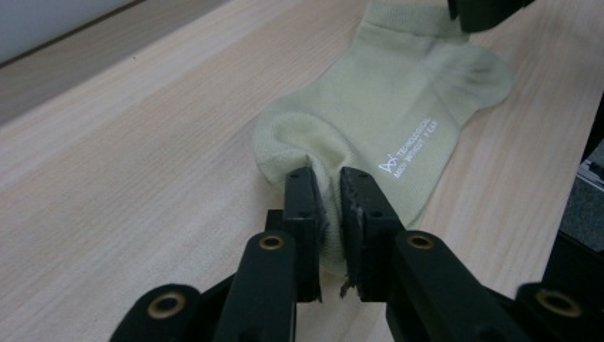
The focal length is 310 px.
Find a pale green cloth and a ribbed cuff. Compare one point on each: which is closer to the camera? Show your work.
Pale green cloth: at (373, 120), depth ≈ 15.6 cm
Ribbed cuff: at (416, 19), depth ≈ 18.7 cm
Comparison: 15.6 < 18.7
Answer: pale green cloth
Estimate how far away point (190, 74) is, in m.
0.160
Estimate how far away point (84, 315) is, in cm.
10.2
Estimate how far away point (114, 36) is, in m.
0.166
